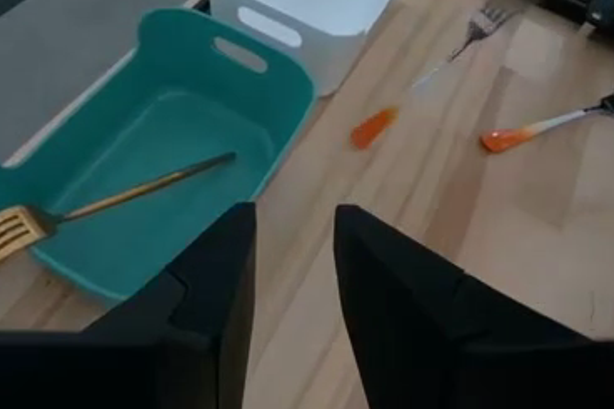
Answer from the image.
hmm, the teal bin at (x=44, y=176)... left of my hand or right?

left

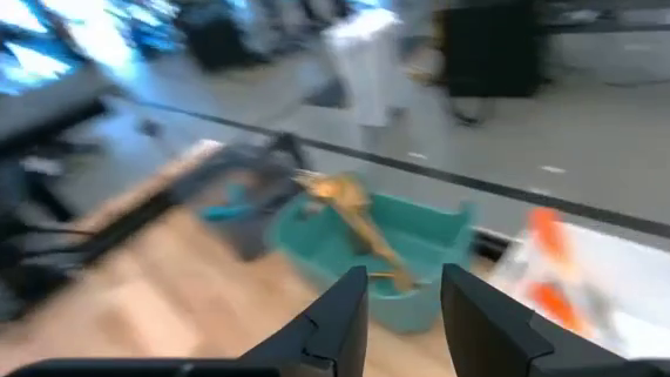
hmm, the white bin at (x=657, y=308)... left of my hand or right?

right

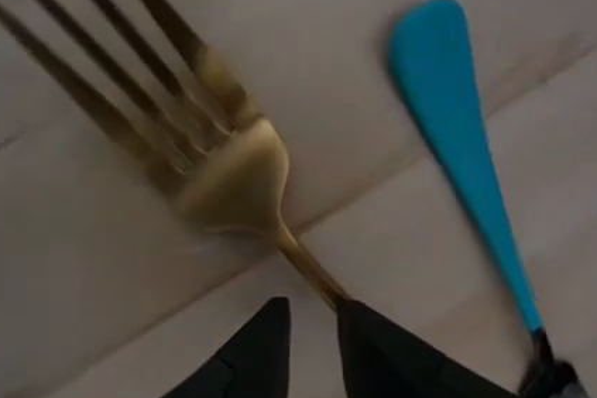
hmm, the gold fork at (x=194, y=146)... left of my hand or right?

left

